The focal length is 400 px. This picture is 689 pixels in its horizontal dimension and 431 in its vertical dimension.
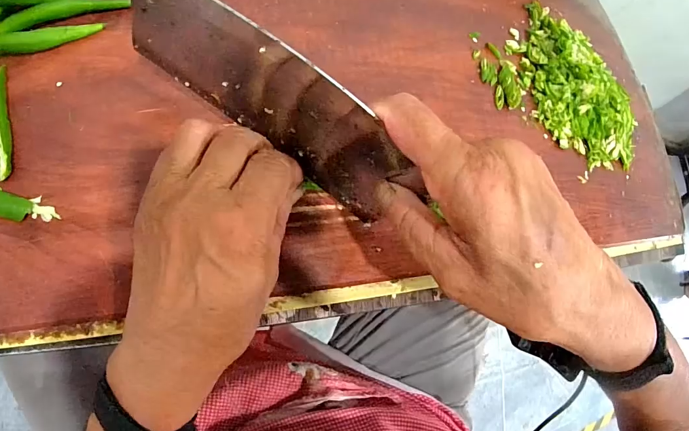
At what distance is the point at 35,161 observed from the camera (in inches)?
7.74

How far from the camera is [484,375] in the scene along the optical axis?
113.8cm

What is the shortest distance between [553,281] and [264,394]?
0.893ft

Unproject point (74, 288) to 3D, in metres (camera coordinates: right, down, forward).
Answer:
(-0.152, 0.036, 0.189)

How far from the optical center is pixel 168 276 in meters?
0.162

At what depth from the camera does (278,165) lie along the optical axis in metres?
0.183

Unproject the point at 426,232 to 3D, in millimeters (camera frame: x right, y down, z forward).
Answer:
(35, 7, 167)

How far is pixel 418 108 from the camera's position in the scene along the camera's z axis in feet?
0.501

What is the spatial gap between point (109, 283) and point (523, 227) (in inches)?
8.19

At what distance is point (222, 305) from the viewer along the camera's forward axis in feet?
0.536

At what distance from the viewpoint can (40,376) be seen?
0.780 ft

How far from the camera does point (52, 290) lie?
18.4cm

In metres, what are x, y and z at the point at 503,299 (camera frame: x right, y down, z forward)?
(0.063, 0.030, 0.147)

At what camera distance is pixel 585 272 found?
139 millimetres
